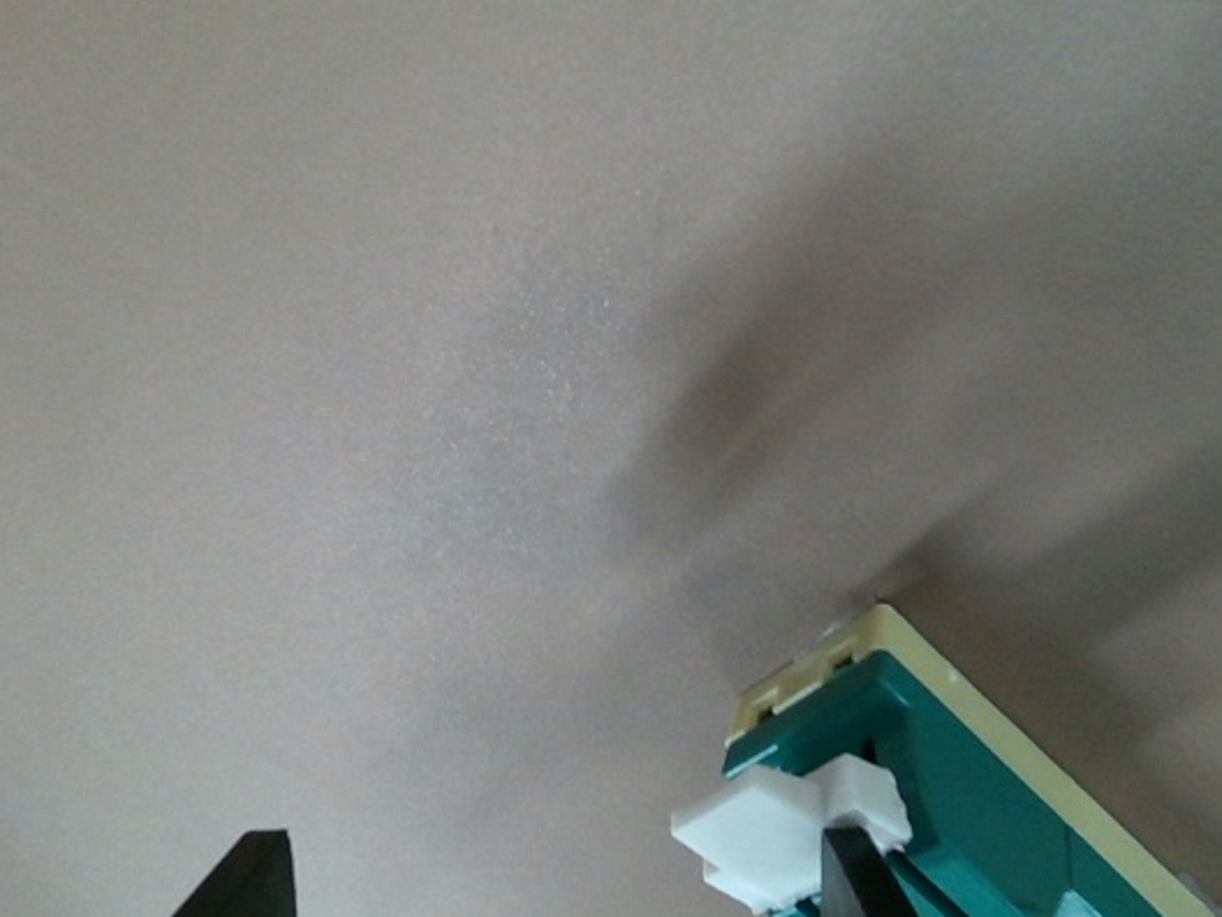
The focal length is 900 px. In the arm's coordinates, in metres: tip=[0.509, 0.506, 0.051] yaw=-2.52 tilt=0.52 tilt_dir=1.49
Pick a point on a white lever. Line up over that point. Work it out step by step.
White lever: at (776, 827)
Spot straight below the gripper: (646, 669)
Error right in the picture ≈ 0.038 m
Error up in the picture ≈ 0.012 m (as if seen from straight overhead; perspective puts the point's pixel below the landing spot)
Picture right, in the arm's axes = (cos(yaw), sin(yaw)) = (cos(-2.52), sin(-2.52)) = (-0.813, -0.582)
Picture up, in the arm's axes = (-sin(yaw), cos(yaw)) = (0.582, -0.813)
Move = error right · picture right + error up · picture up = 0.038 · (-0.813, -0.582) + 0.012 · (0.582, -0.813) = (-0.024, -0.032) m
Goal = tip + move = (0.509, 0.506) + (-0.024, -0.032) = (0.485, 0.474) m
Distance to move = √((-0.024)² + (-0.032)²) = 0.040 m
Lined up before the move (within 0.02 m)? 0.040 ≥ 0.02, so no
